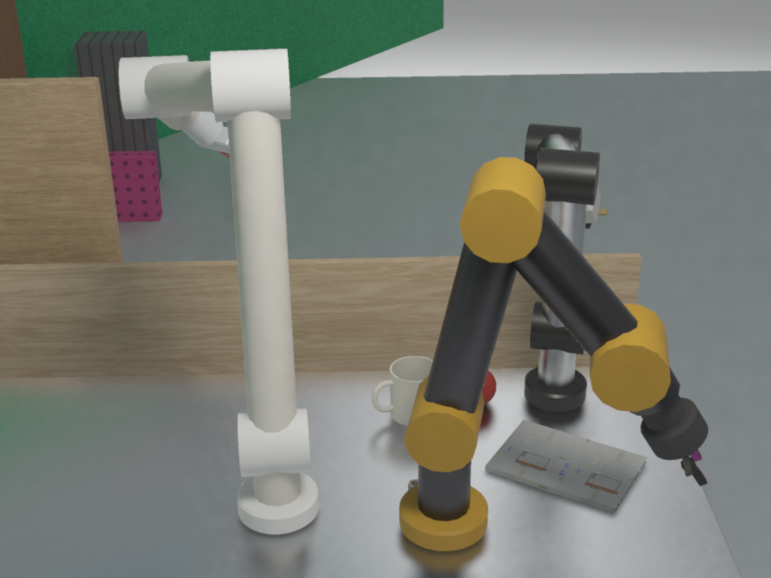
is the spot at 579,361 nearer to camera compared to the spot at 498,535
no
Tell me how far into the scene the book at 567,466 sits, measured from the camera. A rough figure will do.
Approximately 177 centimeters.
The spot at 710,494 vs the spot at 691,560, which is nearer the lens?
Should be the spot at 691,560.
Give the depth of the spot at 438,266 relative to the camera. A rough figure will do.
Around 214 centimeters.
